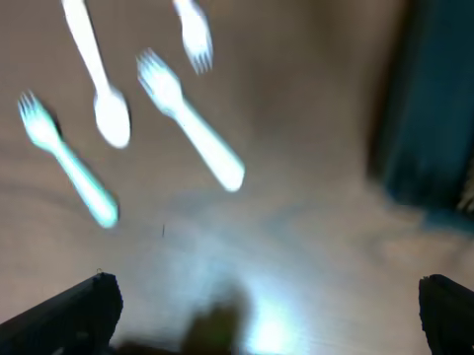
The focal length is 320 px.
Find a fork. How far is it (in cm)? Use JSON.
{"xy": [41, 131], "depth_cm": 33.8}
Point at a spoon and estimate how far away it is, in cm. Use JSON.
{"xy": [110, 105], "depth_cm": 34.2}
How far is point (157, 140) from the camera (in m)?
0.347
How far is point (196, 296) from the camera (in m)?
0.351
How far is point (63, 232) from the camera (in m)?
0.346
